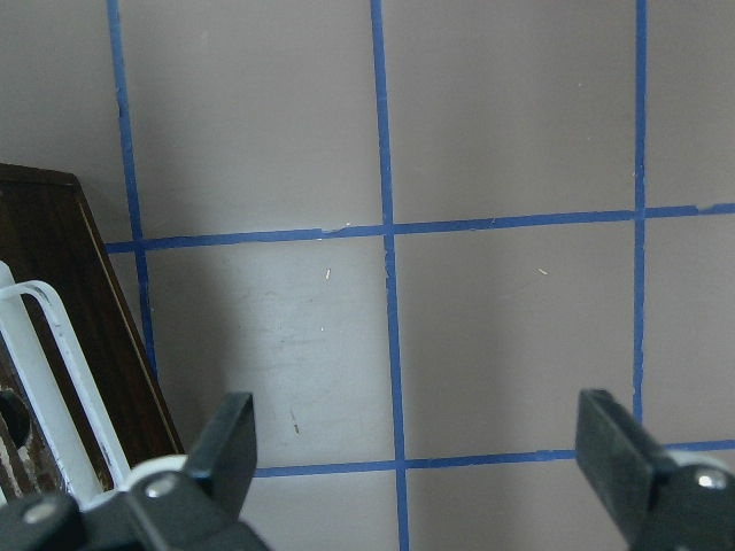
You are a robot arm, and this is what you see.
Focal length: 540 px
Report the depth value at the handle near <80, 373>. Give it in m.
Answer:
0.356
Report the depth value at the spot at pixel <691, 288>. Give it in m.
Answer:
0.512
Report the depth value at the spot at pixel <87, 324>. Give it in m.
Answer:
0.446
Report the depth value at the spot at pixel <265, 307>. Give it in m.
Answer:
0.515
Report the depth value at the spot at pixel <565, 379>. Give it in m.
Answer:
0.524
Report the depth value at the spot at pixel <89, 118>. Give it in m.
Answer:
0.491
